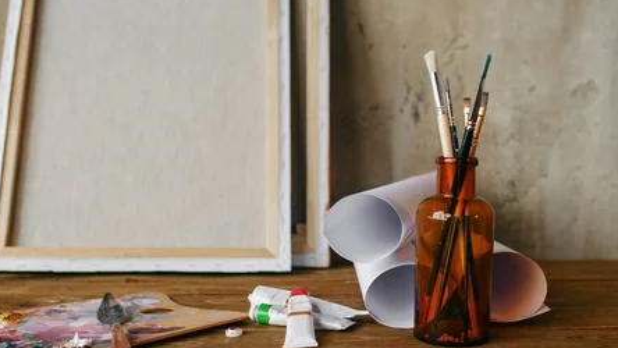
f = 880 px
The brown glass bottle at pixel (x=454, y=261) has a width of 7.6 cm.
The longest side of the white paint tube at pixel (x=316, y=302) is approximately 13.5 cm.
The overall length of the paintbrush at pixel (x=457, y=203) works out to 27.0 cm.
